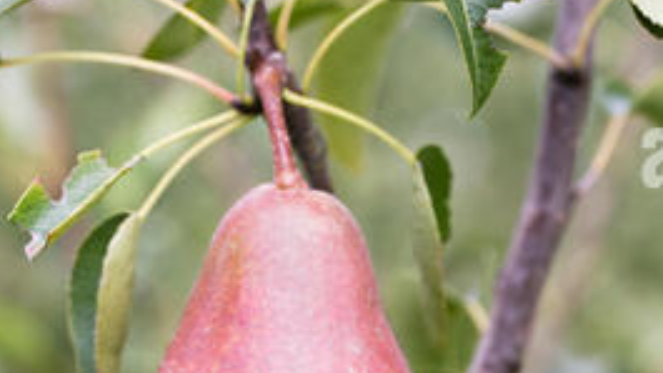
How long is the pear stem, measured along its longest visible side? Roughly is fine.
3 cm
